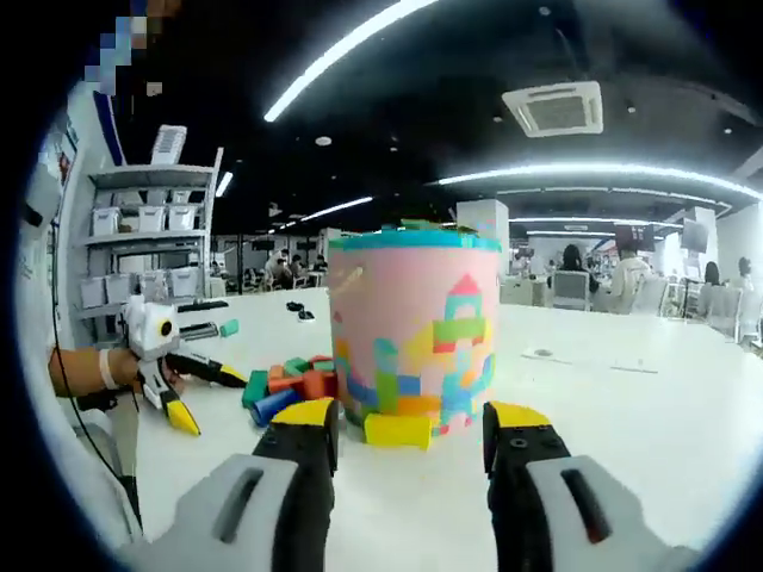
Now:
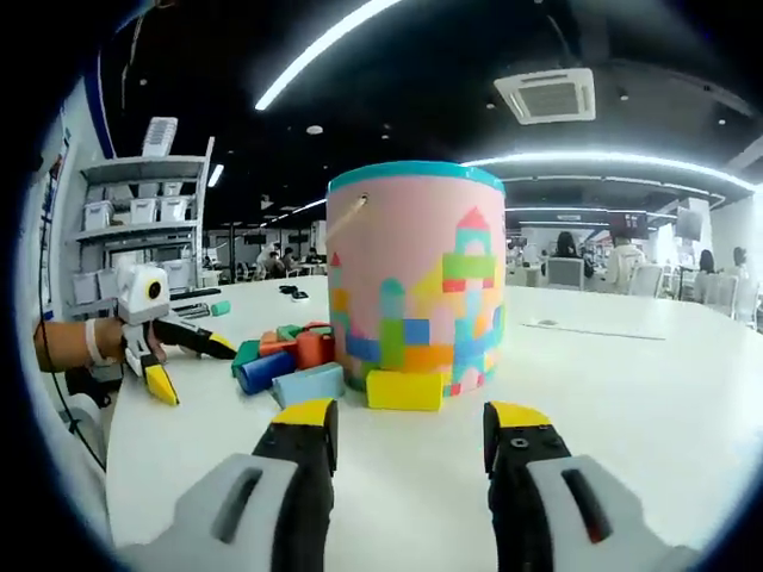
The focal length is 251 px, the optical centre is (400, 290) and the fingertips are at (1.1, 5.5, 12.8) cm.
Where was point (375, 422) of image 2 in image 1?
[372, 456]
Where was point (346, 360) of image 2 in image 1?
[347, 400]
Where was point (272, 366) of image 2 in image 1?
[281, 403]
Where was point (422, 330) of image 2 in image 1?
[414, 384]
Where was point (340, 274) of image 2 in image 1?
[341, 328]
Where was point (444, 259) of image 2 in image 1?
[434, 325]
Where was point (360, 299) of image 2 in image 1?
[359, 352]
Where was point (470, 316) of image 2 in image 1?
[458, 371]
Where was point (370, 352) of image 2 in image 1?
[368, 398]
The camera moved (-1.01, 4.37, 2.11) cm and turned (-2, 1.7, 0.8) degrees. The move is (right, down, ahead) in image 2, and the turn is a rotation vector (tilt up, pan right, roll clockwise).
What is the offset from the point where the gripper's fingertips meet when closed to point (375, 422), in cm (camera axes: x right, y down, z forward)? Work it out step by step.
In image 1: (372, 456)
Lens distortion: too large to triangulate
Depth by eye ≈ 17.1 cm
Right of the camera ≈ -1.9 cm
Down from the camera ≈ 10.0 cm
From the fingertips = (right, down, depth) − fingertips = (-1.9, 10.0, 17.1) − (1.1, 5.5, 12.8) = (-3.0, 4.5, 4.3) cm
Would closing now pinch that exact spot? no
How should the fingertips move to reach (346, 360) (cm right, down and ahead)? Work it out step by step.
In image 1: (347, 400)
Lens distortion: too large to triangulate
Depth by eye ≈ 22.2 cm
Right of the camera ≈ -5.1 cm
Down from the camera ≈ 6.5 cm
From the fingertips = (right, down, depth) − fingertips = (-5.1, 6.5, 22.2) − (1.1, 5.5, 12.8) = (-6.2, 1.0, 9.4) cm
Would closing now pinch that exact spot? no
